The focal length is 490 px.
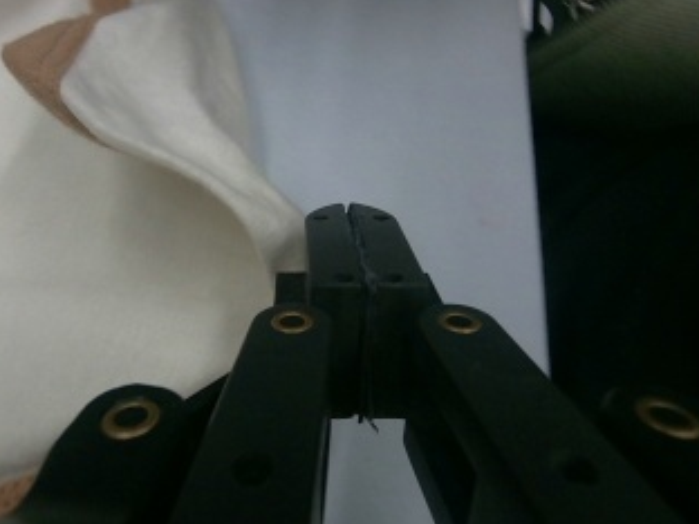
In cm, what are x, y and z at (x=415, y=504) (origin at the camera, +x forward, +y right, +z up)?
(11.9, 1.6, -5.9)

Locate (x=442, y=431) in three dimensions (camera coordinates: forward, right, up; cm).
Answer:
(7.2, 1.3, -2.5)

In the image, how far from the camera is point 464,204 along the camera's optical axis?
0.514 ft

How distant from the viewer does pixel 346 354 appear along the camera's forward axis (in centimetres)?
8.2

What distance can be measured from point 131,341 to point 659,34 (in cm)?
20.5

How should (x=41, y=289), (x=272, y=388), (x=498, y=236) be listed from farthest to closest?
(x=498, y=236), (x=41, y=289), (x=272, y=388)

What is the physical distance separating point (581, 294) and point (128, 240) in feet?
0.49

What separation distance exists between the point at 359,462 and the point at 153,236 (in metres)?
0.08

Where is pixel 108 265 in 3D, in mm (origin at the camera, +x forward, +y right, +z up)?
(113, -58, -1)

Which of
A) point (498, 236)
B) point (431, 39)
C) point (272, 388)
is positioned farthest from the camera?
point (431, 39)

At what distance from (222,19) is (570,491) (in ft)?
0.53

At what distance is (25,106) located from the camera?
130 millimetres

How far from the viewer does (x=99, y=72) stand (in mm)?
98

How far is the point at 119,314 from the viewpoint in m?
0.11

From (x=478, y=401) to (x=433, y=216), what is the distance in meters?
0.10

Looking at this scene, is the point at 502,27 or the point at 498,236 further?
the point at 502,27

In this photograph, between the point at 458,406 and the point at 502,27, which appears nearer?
the point at 458,406

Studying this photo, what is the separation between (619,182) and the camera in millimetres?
201

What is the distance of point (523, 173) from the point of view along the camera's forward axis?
167 mm

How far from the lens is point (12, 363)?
10.7 cm

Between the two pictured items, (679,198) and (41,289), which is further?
(679,198)

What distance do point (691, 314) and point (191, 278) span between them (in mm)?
154

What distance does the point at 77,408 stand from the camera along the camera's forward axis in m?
0.11
